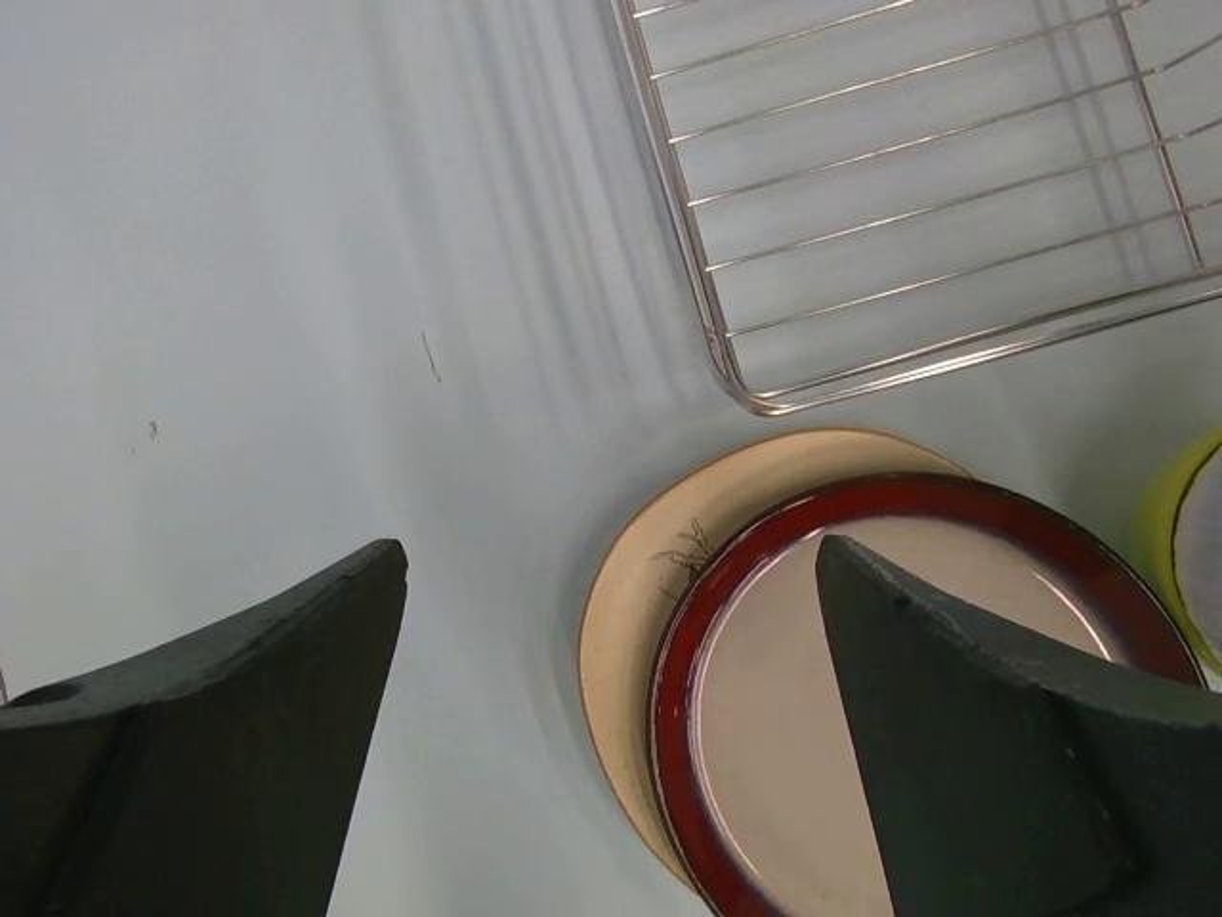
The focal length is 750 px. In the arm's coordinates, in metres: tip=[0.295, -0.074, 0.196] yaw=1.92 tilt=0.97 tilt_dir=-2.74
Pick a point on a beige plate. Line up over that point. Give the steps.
Beige plate: at (673, 535)
Where the gripper would land: (645, 541)
Offset right in the image ≈ 0.012 m
Offset up in the image ≈ 0.003 m
Image right, in the arm's axes = (cos(yaw), sin(yaw)) = (cos(1.92), sin(1.92)) = (-0.342, 0.940)
Image up, in the arm's axes = (-sin(yaw), cos(yaw)) = (-0.940, -0.342)
Move = offset right * image right + offset up * image up = 0.012 * (-0.342, 0.940) + 0.003 * (-0.940, -0.342) = (-0.007, 0.010) m
Goal = tip + move = (0.295, -0.074) + (-0.007, 0.010) = (0.288, -0.064) m
Distance to move = sqrt((-0.007)^2 + 0.010^2) = 0.012 m
Lined up already (within 0.02 m)? 0.012 < 0.02, so yes
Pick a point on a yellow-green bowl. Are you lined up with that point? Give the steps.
Yellow-green bowl: at (1165, 497)
Where the gripper would land: (645, 541)
Offset right in the image ≈ 0.198 m
Offset up in the image ≈ 0.016 m
Image right, in the arm's axes = (cos(yaw), sin(yaw)) = (cos(1.92), sin(1.92)) = (-0.342, 0.940)
Image up, in the arm's axes = (-sin(yaw), cos(yaw)) = (-0.940, -0.342)
Move = offset right * image right + offset up * image up = 0.198 * (-0.342, 0.940) + 0.016 * (-0.940, -0.342) = (-0.083, 0.181) m
Goal = tip + move = (0.295, -0.074) + (-0.083, 0.181) = (0.212, 0.107) m
Distance to move = sqrt((-0.083)^2 + 0.181^2) = 0.199 m
Lined up (within 0.02 m)? 0.199 >= 0.02, so no
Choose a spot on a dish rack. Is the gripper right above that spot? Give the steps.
Dish rack: at (919, 190)
Where the gripper would land: (645, 541)
Offset right in the image ≈ 0.124 m
Offset up in the image ≈ 0.156 m
Image right, in the arm's axes = (cos(yaw), sin(yaw)) = (cos(1.92), sin(1.92)) = (-0.342, 0.940)
Image up, in the arm's axes = (-sin(yaw), cos(yaw)) = (-0.940, -0.342)
Move = offset right * image right + offset up * image up = 0.124 * (-0.342, 0.940) + 0.156 * (-0.940, -0.342) = (-0.189, 0.063) m
Goal = tip + move = (0.295, -0.074) + (-0.189, 0.063) = (0.106, -0.011) m
Distance to move = sqrt((-0.189)^2 + 0.063^2) = 0.199 m
Lined up (within 0.02 m)? 0.199 >= 0.02, so no
